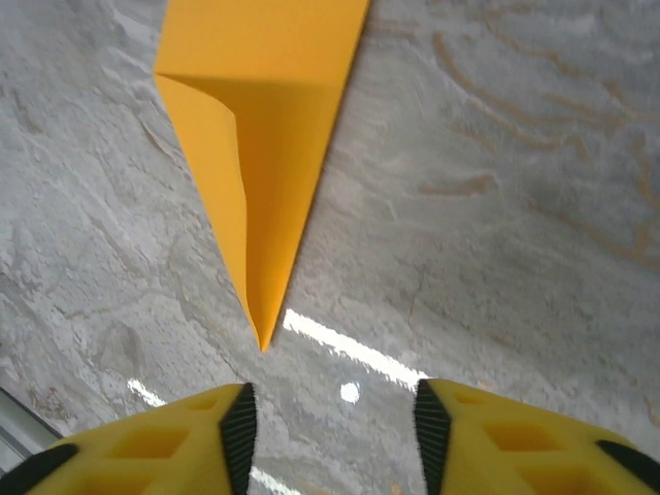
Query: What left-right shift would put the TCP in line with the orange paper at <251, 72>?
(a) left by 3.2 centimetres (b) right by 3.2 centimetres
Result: (a)
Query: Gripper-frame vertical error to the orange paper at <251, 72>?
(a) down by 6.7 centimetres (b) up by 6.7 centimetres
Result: (b)
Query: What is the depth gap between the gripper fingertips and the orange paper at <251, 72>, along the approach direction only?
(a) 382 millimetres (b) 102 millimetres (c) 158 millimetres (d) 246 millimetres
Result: (b)
